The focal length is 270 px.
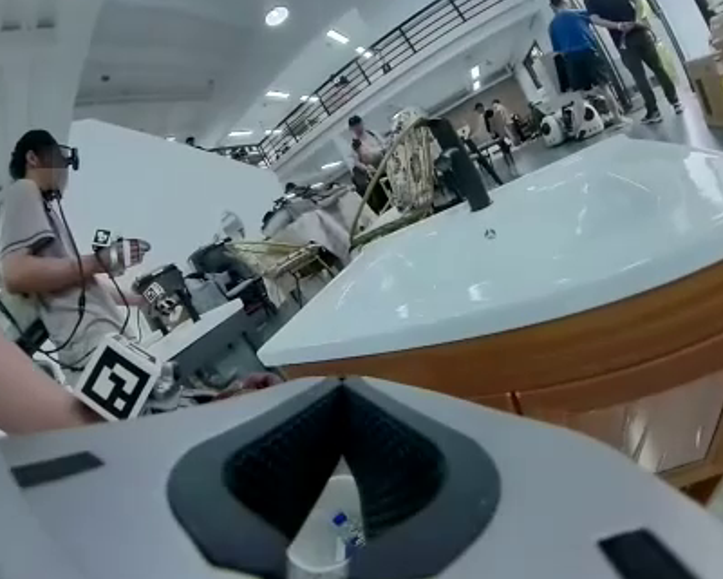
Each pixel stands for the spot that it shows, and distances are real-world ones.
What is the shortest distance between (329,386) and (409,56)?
6.678m

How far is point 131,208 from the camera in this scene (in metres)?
2.837

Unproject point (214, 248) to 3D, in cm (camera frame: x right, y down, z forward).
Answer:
(-183.4, -47.2, 309.9)

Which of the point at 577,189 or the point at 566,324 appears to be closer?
the point at 566,324

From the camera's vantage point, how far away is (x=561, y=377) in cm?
21.3

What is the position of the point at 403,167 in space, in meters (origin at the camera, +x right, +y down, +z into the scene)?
(0.131, -0.364, 0.762)

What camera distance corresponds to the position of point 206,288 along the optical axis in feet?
7.347

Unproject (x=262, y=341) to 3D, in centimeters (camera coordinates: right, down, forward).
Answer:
(-42.5, 23.1, 115.1)

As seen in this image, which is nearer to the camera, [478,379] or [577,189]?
[478,379]

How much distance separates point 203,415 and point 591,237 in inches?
12.17

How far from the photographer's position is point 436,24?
13.252ft

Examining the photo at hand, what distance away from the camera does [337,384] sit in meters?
0.105

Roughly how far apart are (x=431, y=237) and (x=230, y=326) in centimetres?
87.9

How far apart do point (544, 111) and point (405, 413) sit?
499.9cm

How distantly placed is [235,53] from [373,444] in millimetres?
6741

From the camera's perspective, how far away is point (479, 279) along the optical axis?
0.267 meters

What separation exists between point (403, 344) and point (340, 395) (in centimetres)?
16.9

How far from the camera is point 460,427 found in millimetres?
76

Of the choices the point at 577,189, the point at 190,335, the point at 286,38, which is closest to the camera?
the point at 577,189

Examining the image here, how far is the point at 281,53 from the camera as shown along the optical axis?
4492mm

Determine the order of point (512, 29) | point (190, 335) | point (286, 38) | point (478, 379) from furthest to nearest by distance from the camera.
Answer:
1. point (286, 38)
2. point (512, 29)
3. point (190, 335)
4. point (478, 379)

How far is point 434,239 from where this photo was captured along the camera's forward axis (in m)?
0.470

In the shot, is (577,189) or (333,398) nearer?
(333,398)
